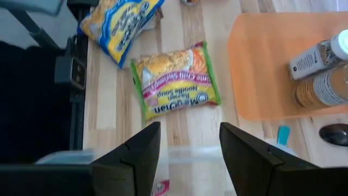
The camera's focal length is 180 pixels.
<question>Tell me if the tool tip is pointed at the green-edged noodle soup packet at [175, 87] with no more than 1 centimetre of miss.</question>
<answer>No</answer>
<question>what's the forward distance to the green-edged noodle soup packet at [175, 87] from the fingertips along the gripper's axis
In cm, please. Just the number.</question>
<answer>18.5</answer>
